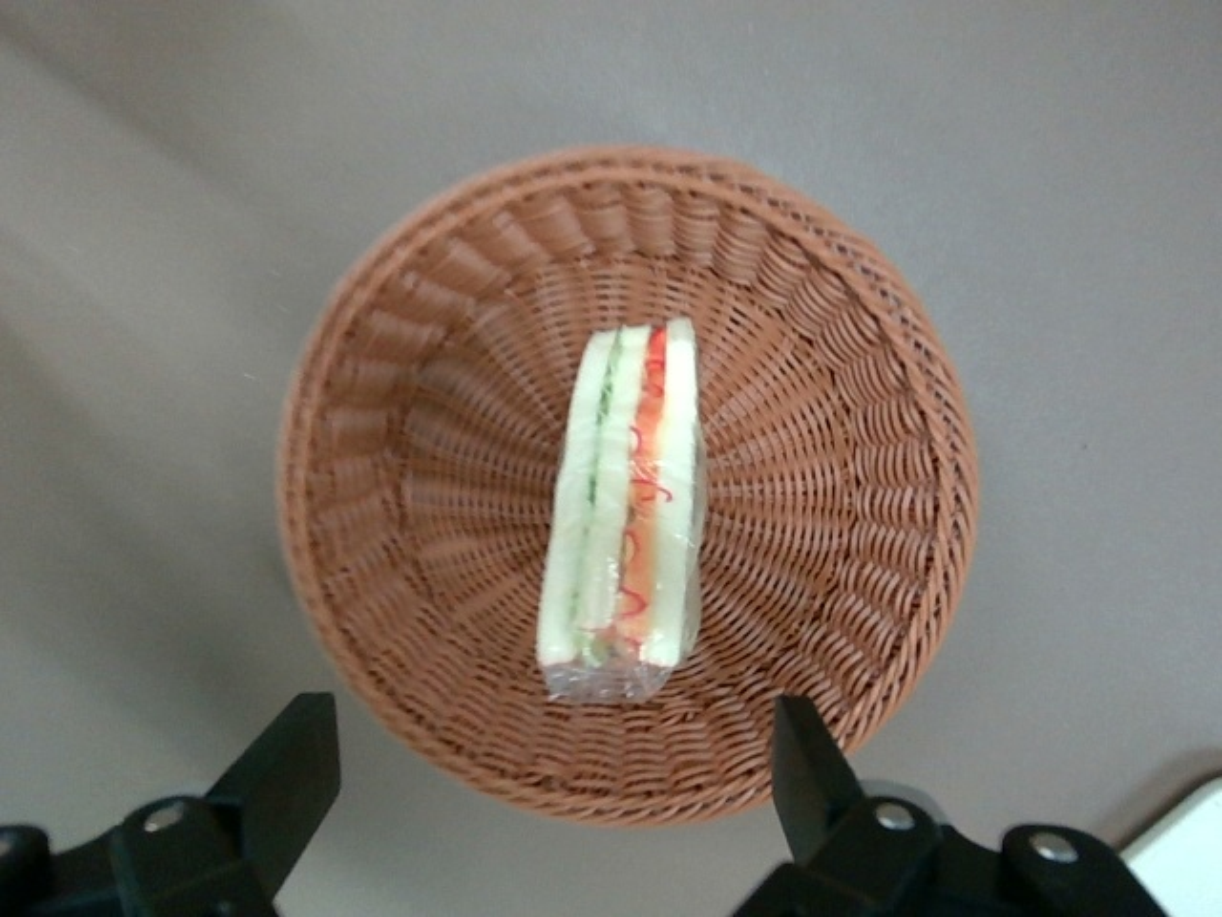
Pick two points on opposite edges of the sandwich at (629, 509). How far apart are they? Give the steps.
Physical size ≈ 5.4 cm
Endpoints: (554, 505), (703, 513)
Apparent size = √((703 - 554)² + (513 - 505)²) = 149 px
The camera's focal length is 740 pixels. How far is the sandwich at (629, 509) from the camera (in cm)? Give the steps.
Depth = focal length × physical size / apparent size = 740 × 5.4 / 149 = 26.8 cm
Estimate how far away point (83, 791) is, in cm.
42.3
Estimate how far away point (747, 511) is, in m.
0.343
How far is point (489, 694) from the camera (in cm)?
36.3
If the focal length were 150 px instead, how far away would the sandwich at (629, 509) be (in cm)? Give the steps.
Depth = focal length × physical size / apparent size = 150 × 5.4 / 149 = 5.4 cm
